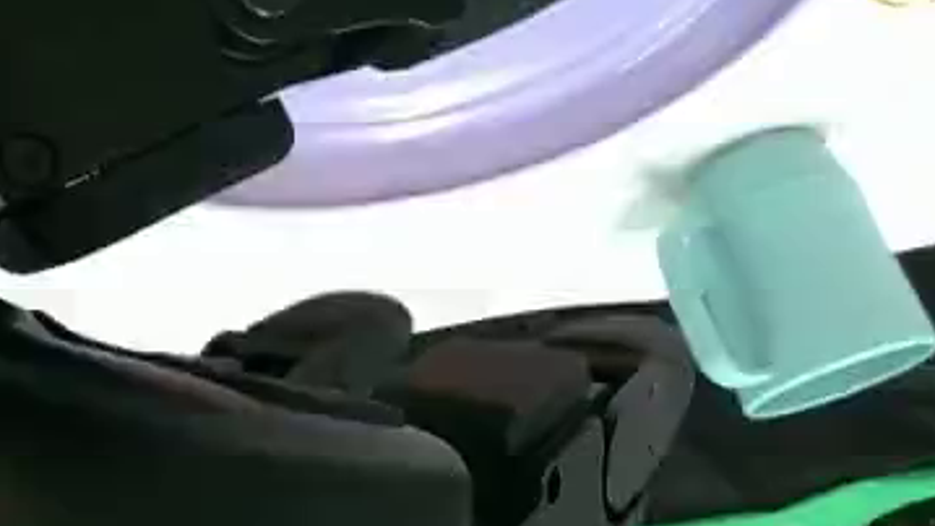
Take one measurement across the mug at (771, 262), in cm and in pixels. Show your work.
Actual span ≈ 11.0 cm
Opposite edges: (714, 155), (843, 396)
Apparent span = √((843 - 714)² + (396 - 155)²) = 273 px
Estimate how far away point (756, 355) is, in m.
0.361
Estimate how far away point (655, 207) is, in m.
0.432
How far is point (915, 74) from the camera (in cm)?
38.9
